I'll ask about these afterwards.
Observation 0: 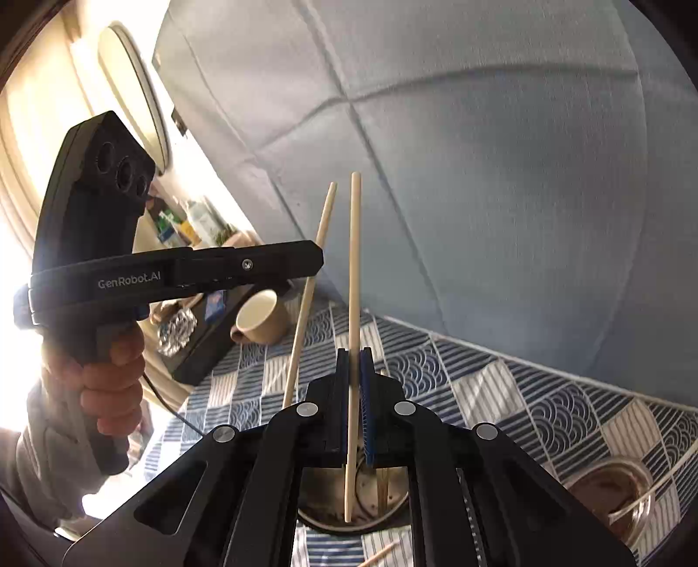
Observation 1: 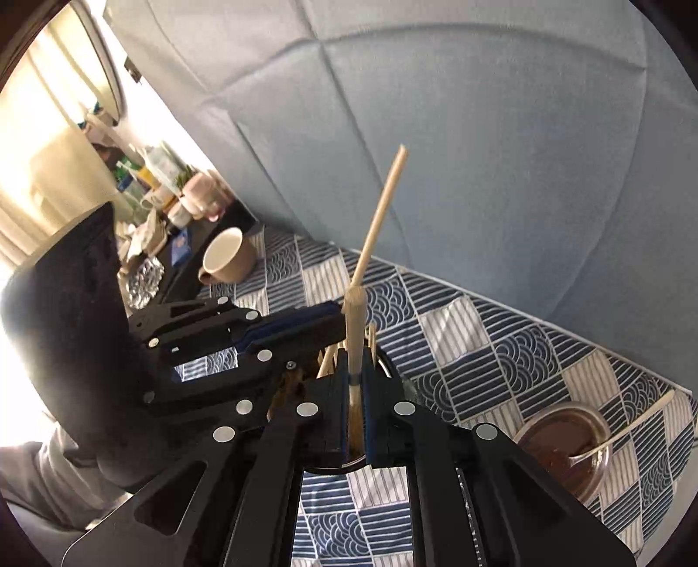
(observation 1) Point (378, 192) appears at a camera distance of 26 centimeters.
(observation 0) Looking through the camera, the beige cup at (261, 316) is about 50 centimeters away.
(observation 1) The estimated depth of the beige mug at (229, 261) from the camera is 43 centimeters.
